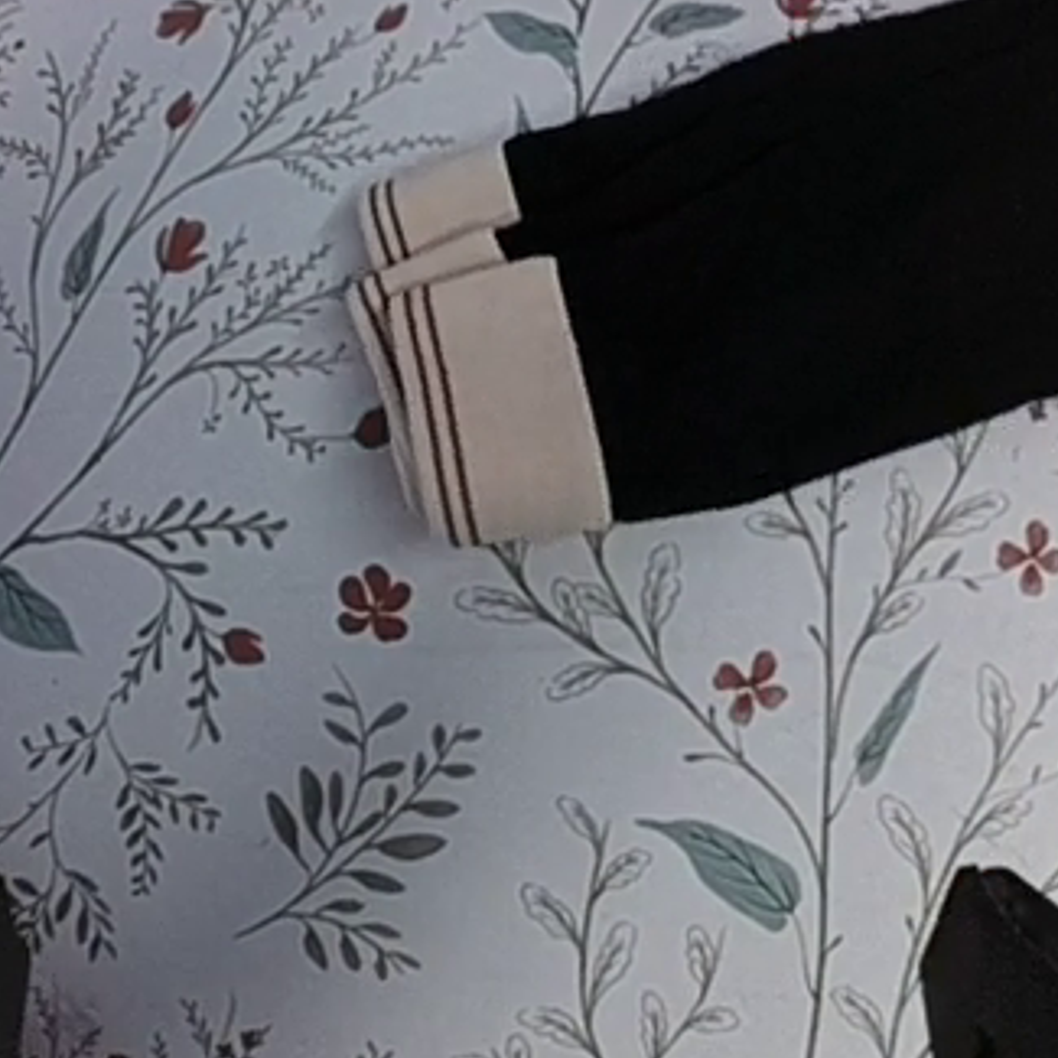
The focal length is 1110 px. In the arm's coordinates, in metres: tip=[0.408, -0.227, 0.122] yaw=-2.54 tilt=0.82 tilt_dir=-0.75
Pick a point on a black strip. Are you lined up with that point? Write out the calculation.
Black strip: at (971, 255)
Where the gripper would land if it went straight down: (616, 853)
Offset right in the picture: about 0.081 m
Offset up in the picture: about 0.118 m
Picture right, in the arm's axes = (cos(yaw), sin(yaw)) = (cos(-2.54), sin(-2.54)) = (-0.824, -0.566)
Picture up, in the arm's axes = (-sin(yaw), cos(yaw)) = (0.566, -0.824)
Move = offset right * picture right + offset up * picture up = 0.081 * (-0.824, -0.566) + 0.118 * (0.566, -0.824) = (0.000, -0.143) m
Goal = tip + move = (0.408, -0.227) + (0.000, -0.143) = (0.408, -0.370) m
Distance to move = sqrt(0.000^2 + (-0.143)^2) = 0.143 m
Lined up (within 0.02 m)? 0.143 >= 0.02, so no
